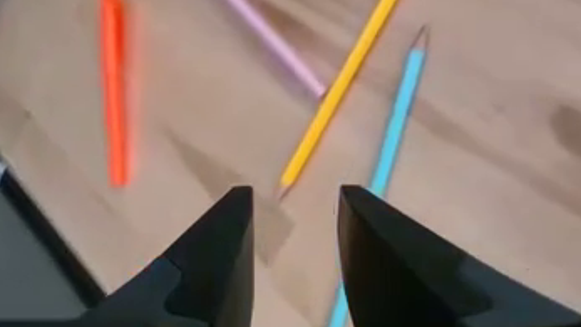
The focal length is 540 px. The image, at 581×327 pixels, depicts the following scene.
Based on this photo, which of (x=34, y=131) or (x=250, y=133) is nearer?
(x=250, y=133)

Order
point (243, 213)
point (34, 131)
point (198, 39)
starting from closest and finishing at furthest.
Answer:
point (243, 213), point (198, 39), point (34, 131)

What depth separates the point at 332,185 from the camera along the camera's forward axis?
0.966ft

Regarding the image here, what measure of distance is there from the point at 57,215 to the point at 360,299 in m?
0.365

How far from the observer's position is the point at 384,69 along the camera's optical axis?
0.281 m

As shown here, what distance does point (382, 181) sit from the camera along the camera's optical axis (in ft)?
0.914

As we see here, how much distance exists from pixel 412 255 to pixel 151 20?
0.325m

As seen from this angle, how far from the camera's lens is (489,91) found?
256 millimetres

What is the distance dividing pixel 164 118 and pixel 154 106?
0.041ft

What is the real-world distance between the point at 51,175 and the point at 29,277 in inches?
3.38

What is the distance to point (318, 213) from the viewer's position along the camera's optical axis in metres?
0.298

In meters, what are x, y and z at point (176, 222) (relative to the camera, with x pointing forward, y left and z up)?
(0.347, 0.073, -0.037)

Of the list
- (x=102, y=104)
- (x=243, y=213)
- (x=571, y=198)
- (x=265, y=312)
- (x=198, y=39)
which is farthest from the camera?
(x=102, y=104)

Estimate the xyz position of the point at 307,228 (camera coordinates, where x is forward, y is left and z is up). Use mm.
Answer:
(302, -9, -35)

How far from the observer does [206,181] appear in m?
0.335

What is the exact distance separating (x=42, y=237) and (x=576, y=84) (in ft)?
1.222

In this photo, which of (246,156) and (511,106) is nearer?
(511,106)

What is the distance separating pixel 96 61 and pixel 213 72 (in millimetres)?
111

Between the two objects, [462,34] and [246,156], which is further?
[246,156]

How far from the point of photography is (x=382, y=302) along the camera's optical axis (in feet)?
0.276

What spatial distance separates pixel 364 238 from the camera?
9.1cm

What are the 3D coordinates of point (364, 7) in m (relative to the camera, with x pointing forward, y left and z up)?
(0.286, -0.039, 0.083)

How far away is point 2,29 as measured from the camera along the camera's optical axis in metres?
0.450
